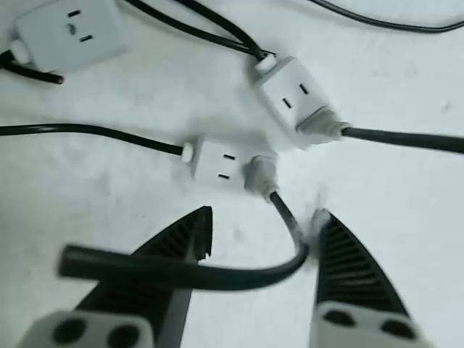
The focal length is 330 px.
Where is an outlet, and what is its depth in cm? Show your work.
Position in the image: (220, 162)
Edge pixels: (229, 187), (236, 143)
Size in the image = √((236 − 229)² + (187 − 143)²) = 45 px
Physical size ≈ 2.8 cm
Depth = focal length × physical size / size in the image = 330 × 2.8 / 45 = 20.5 cm
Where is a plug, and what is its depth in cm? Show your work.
Position in the image: (67, 35)
Edge pixels: (11, 51), (119, 18)
Size in the image = √((119 − 11)² + (51 − 18)²) = 113 px
Physical size ≈ 5.5 cm
Depth = focal length × physical size / size in the image = 330 × 5.5 / 113 = 16.1 cm
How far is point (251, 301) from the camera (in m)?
0.240
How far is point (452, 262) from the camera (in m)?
0.245
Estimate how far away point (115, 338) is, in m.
0.071
